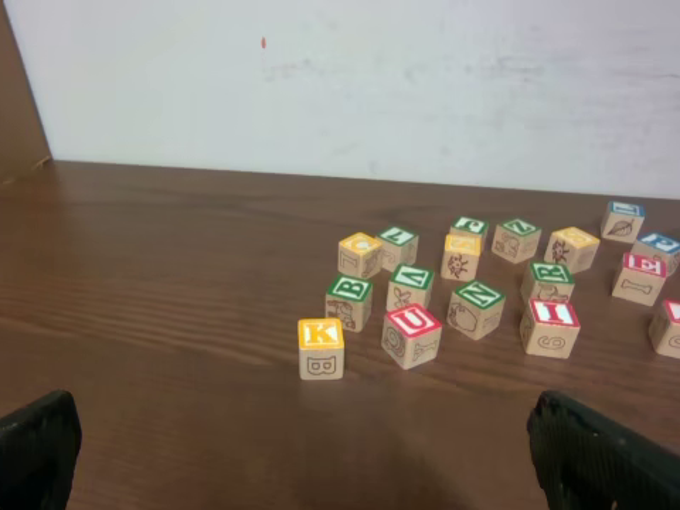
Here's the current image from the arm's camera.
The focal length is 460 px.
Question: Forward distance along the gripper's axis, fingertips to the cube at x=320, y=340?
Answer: 18.2 cm

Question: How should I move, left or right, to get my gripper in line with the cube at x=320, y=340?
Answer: Right

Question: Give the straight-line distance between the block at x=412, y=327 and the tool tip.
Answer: 23.7 cm

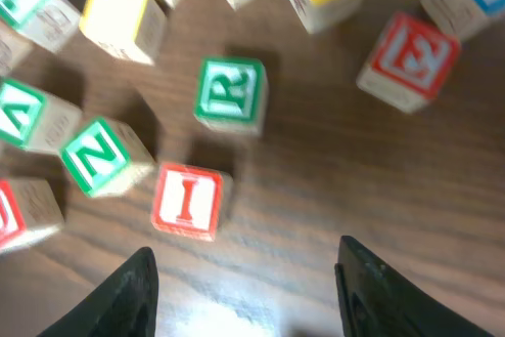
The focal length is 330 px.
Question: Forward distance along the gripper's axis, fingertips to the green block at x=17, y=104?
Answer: 9.3 cm

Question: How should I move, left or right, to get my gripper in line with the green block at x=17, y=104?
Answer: Left

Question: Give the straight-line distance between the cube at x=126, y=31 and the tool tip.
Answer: 13.1 cm

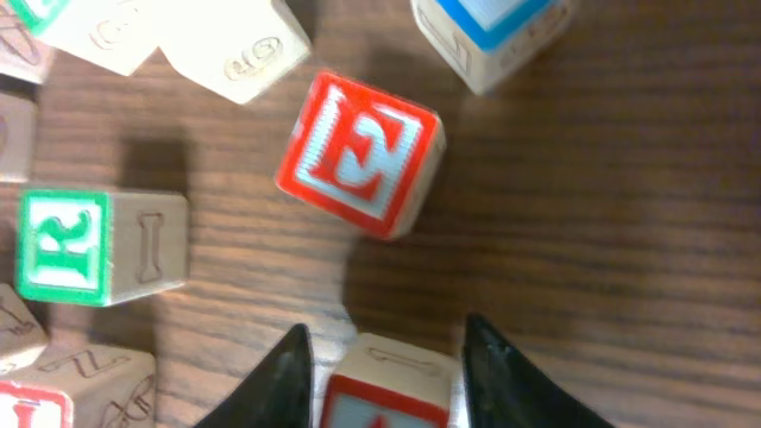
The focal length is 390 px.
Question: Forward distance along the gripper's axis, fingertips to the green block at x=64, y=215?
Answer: 2.0 cm

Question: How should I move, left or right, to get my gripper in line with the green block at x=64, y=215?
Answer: Left

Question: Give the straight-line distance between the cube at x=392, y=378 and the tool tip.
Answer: 0.8 cm

